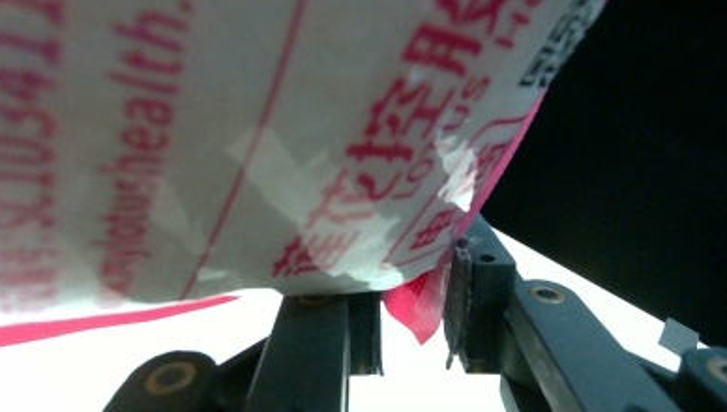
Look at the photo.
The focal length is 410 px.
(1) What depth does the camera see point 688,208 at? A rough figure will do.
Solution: 0.25 m
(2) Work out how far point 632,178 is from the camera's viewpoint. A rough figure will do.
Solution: 0.26 m
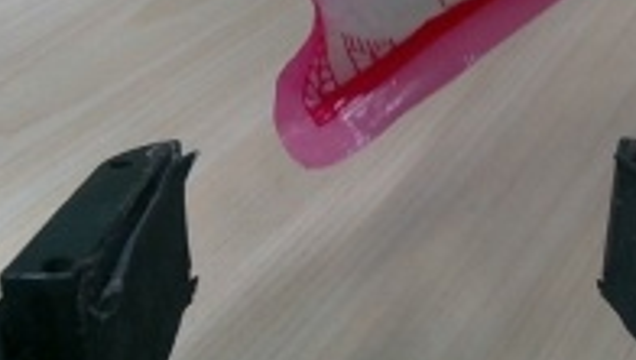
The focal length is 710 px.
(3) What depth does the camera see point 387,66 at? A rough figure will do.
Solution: 0.13 m
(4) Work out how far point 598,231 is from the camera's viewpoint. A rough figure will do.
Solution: 0.16 m
